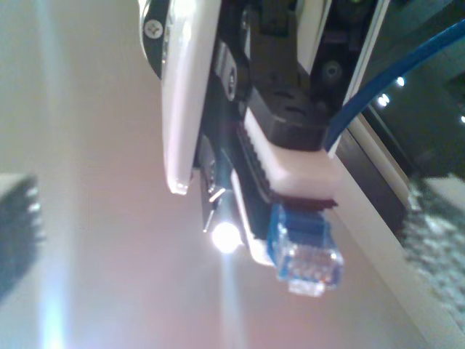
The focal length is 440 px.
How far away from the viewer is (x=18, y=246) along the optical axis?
108 mm

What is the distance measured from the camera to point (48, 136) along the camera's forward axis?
58.9 cm

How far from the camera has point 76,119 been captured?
0.600m

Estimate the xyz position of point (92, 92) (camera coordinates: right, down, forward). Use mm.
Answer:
(-191, -118, 613)

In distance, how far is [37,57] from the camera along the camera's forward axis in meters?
0.617

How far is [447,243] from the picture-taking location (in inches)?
3.85

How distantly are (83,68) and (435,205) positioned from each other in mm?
593

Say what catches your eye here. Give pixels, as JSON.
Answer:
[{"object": "bright glare", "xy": [225, 236]}]

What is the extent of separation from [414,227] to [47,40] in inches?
24.63

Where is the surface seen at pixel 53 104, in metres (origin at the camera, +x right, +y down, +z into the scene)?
(-0.240, -0.099, 0.604)

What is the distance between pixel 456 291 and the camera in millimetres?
93

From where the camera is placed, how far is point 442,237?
0.100 m

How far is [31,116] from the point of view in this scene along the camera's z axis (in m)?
0.594
